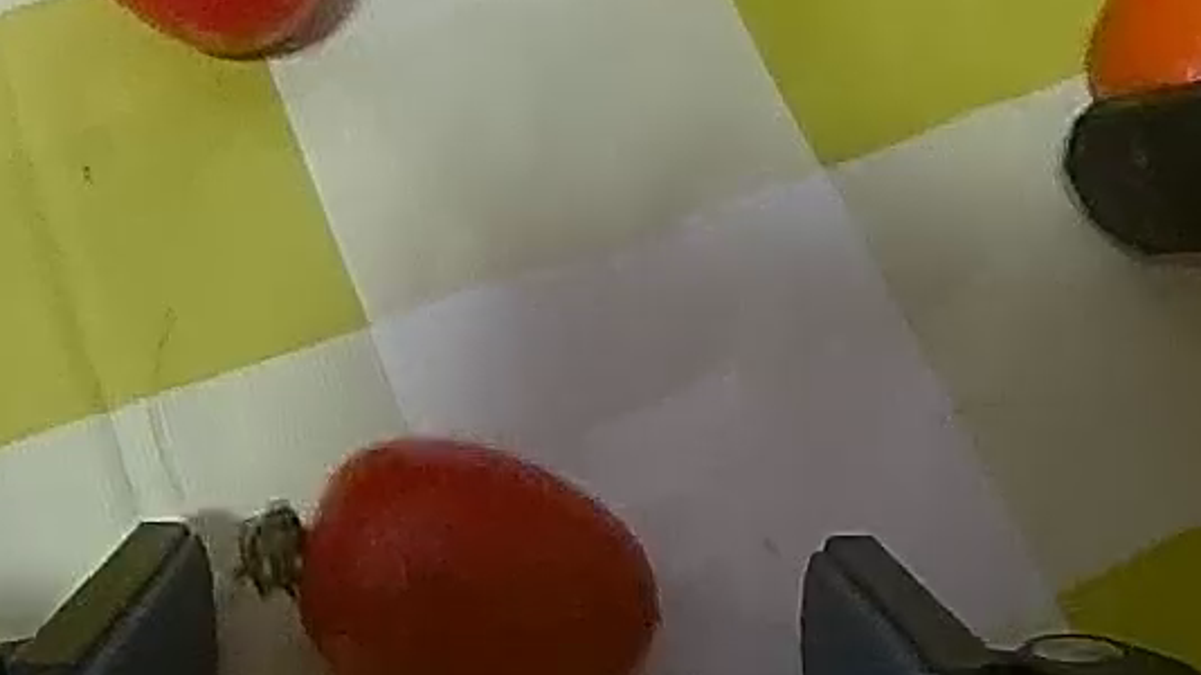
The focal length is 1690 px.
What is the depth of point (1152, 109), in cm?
17.4
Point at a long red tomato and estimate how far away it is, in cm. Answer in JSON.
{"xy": [480, 574], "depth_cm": 14.4}
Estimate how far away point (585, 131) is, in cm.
20.0
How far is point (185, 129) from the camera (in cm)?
19.8
